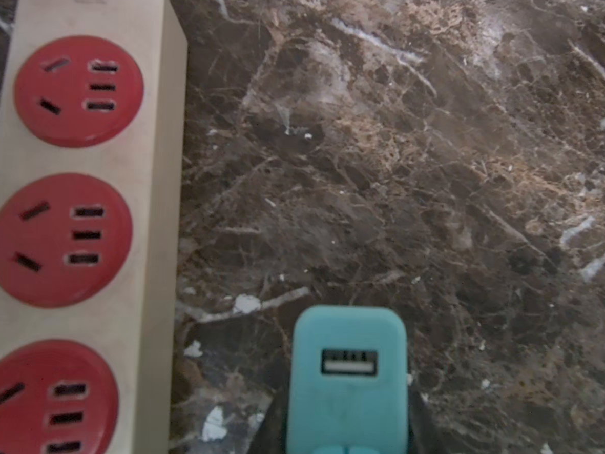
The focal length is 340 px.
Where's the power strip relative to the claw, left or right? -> For alignment with the power strip, the direction of travel is left.
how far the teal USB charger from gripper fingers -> The Euclidean distance from the gripper fingertips to the teal USB charger is 2.7 cm.
